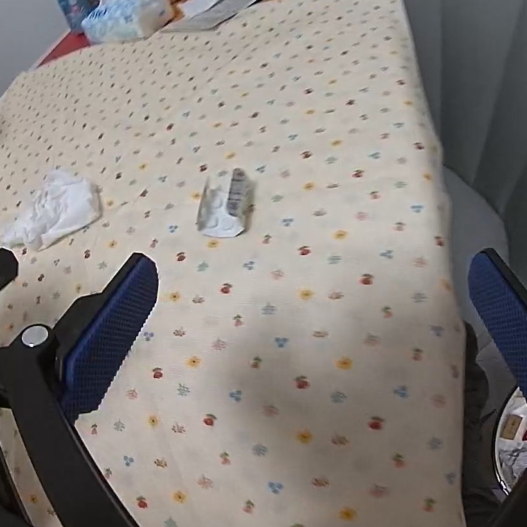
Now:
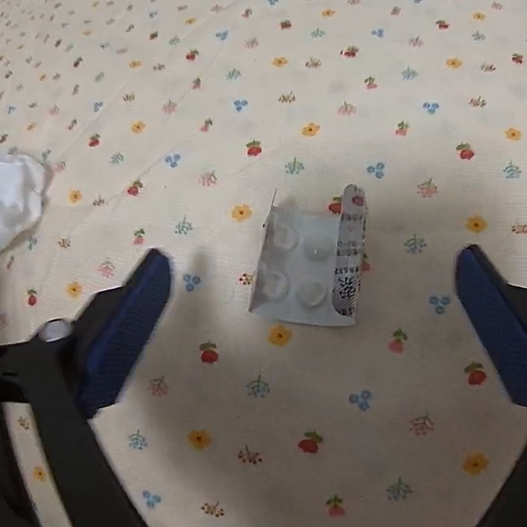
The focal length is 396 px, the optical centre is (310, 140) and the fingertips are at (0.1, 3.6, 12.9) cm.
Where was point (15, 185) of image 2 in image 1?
[84, 195]
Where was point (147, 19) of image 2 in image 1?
[141, 108]
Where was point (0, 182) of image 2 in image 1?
[72, 194]
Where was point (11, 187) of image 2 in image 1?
[81, 196]
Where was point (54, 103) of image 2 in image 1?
[89, 160]
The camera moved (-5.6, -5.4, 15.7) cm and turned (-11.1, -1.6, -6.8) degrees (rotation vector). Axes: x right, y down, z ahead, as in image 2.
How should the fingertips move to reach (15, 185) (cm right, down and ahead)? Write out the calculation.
Match in image 1: (84, 195)
Lens distortion: significant, but it mostly cancels in the depth
With the camera's turn undone = (84, 195) rotated by (11.1, 1.6, 6.8) degrees = (98, 92)
Disparity in y = 92 - 185 = -93 px
Pixels from centre = 92 - 140 = -48 px
Depth = (focal length × move down - pixels from centre × move ahead) / disparity = (396 × (-5.4) - (-48) × 15.7) / (-93) = (-2138.4 - (-753.6)) / (-93) = -1384.8 / (-93) = 14.9 cm
Right of the camera ≈ -14.1 cm
Down from the camera ≈ 2.1 cm
Offset = (right, down, depth) - fingertips = (-14.1, 2.1, 14.9) - (0.1, 3.6, 12.9) = (-14.2, -1.5, 2.0) cm
Between the fingers? no
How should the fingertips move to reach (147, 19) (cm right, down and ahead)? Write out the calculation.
Match in image 1: (141, 108)
Lens distortion: too large to triangulate
Depth ≈ 25.1 cm
Right of the camera ≈ -11.4 cm
Down from the camera ≈ -8.5 cm
Offset = (right, down, depth) - fingertips = (-11.4, -8.5, 25.1) - (0.1, 3.6, 12.9) = (-11.5, -12.1, 12.2) cm
Between the fingers? no
